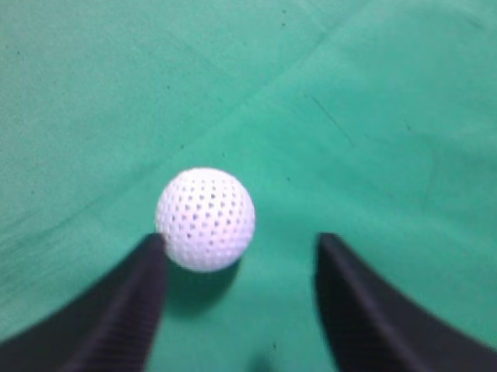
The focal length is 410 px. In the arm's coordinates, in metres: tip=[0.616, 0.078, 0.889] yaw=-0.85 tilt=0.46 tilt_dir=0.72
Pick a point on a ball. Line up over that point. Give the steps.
Ball: pixel (205, 219)
Going straight down, the gripper lands at: (242, 247)
Error right in the image ≈ -0.014 m
Error up in the image ≈ 0.011 m
Image right, in the arm's axes = (cos(yaw), sin(yaw)) = (cos(-0.85), sin(-0.85)) = (0.660, -0.751)
Image up, in the arm's axes = (-sin(yaw), cos(yaw)) = (0.751, 0.660)
Move = error right * image right + error up * image up = -0.014 * (0.660, -0.751) + 0.011 * (0.751, 0.660) = (-0.001, 0.018) m
Target = tip + move = (0.616, 0.078) + (-0.001, 0.018) = (0.615, 0.096) m
Distance to move = sqrt((-0.001)^2 + 0.018^2) = 0.018 m
Lined up already (within 0.02 m)? 0.018 < 0.02, so yes
